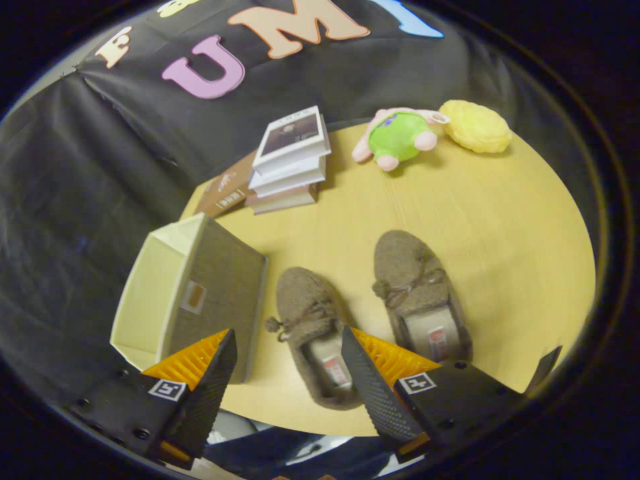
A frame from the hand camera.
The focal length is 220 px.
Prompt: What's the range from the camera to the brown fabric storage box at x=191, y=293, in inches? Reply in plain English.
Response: About 8.8 in from the camera.

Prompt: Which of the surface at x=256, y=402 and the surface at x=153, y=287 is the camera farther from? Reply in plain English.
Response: The surface at x=153, y=287 is farther.

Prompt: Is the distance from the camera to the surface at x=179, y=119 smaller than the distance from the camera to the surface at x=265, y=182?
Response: no

